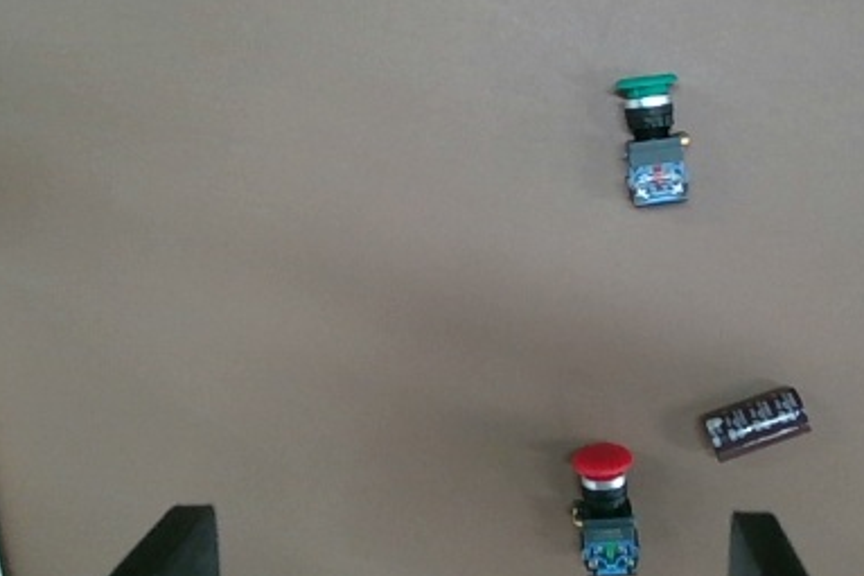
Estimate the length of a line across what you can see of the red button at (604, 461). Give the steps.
Actual size ≈ 3.8 cm
Endpoints: (571, 461), (632, 461)
Size in pixels = 632 − 571 = 61 px
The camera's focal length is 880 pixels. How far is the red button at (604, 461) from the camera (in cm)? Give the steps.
Distance from the camera = focal length × actual size / size in pixels = 880 × 3.8 / 61 = 54.8 cm
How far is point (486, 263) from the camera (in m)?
0.57
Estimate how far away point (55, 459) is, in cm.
59.1
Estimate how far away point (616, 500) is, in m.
0.55
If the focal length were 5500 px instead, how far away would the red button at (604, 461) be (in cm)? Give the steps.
Distance from the camera = focal length × actual size / size in pixels = 5500 × 3.8 / 61 = 342.6 cm
